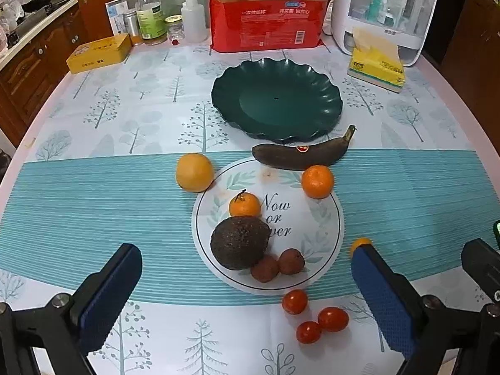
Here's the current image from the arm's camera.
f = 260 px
If the dark brown rough-skinned avocado slid into the orange tangerine at x=317, y=180, which way would the orange tangerine at x=317, y=180 get knocked from the camera's view, left or right? right
Consider two statements: the orange tangerine at x=317, y=180 is to the right of the dark brown rough-skinned avocado, and the orange tangerine at x=317, y=180 is to the left of the dark brown rough-skinned avocado. Which statement fails, the second claim or the first claim? the second claim
